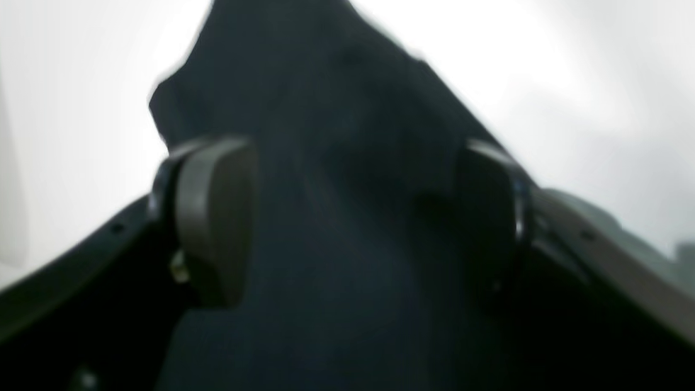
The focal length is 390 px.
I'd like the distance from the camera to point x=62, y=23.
43.0 cm or so.

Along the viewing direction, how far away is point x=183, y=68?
Around 31.0 cm.

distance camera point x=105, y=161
Its depth is about 38.6 cm.

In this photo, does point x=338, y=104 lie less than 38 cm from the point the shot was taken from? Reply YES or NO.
YES

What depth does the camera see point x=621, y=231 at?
Looks like 15.3 cm.

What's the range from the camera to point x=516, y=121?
17.6 cm from the camera.

